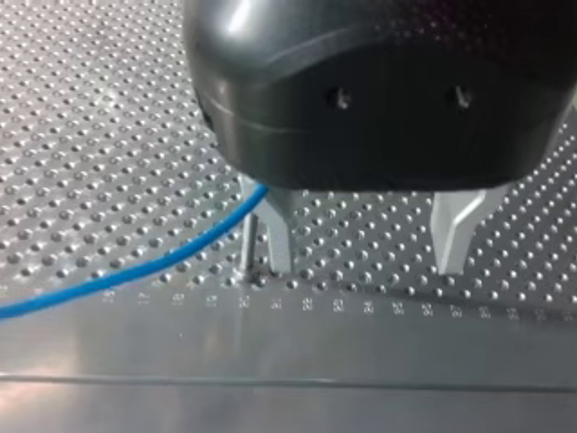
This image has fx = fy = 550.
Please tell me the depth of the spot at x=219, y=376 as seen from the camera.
about 30 cm
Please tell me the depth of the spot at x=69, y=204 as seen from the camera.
about 38 cm
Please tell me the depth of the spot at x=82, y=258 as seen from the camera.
about 35 cm
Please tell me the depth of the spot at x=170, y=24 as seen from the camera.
about 58 cm
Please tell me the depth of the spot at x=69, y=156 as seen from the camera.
about 42 cm
